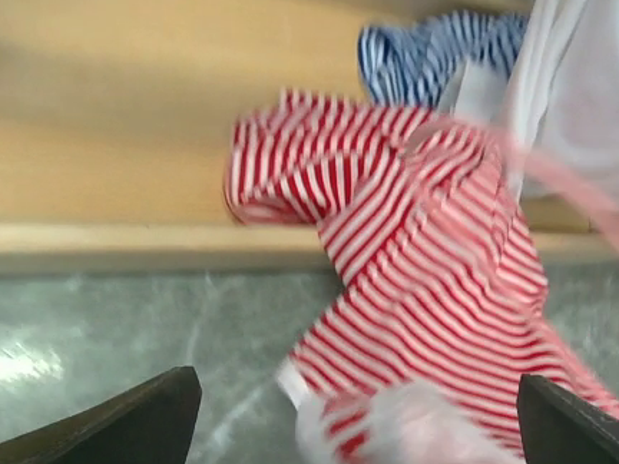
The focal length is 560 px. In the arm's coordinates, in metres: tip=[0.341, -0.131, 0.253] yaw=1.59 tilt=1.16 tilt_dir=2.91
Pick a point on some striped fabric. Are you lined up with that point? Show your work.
Striped fabric: at (407, 63)
Spot straight below the gripper: (178, 413)
Offset right in the picture ≈ 0.150 m
Offset up in the picture ≈ 0.287 m
Picture right, in the arm's axes = (cos(yaw), sin(yaw)) = (cos(1.59), sin(1.59)) = (-0.019, 1.000)
Picture up, in the arm's axes = (-sin(yaw), cos(yaw)) = (-1.000, -0.019)
Move = offset right * picture right + offset up * picture up = 0.150 * (-0.019, 1.000) + 0.287 * (-1.000, -0.019) = (-0.290, 0.145) m
New position = tip + move = (0.341, -0.131) + (-0.290, 0.145) = (0.051, 0.014) m
Distance to move = sqrt((-0.290)^2 + 0.145^2) = 0.324 m
Lined up (within 0.02 m)? 0.324 >= 0.02, so no
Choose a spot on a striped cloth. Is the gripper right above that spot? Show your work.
Striped cloth: at (440, 271)
Spot straight below the gripper: (178, 413)
Offset right in the picture ≈ 0.141 m
Offset up in the picture ≈ 0.094 m
Picture right, in the arm's axes = (cos(yaw), sin(yaw)) = (cos(1.59), sin(1.59)) = (-0.019, 1.000)
Picture up, in the arm's axes = (-sin(yaw), cos(yaw)) = (-1.000, -0.019)
Move = offset right * picture right + offset up * picture up = 0.141 * (-0.019, 1.000) + 0.094 * (-1.000, -0.019) = (-0.097, 0.139) m
New position = tip + move = (0.341, -0.131) + (-0.097, 0.139) = (0.244, 0.008) m
Distance to move = sqrt((-0.097)^2 + 0.139^2) = 0.169 m
Lined up (within 0.02 m)? 0.169 >= 0.02, so no
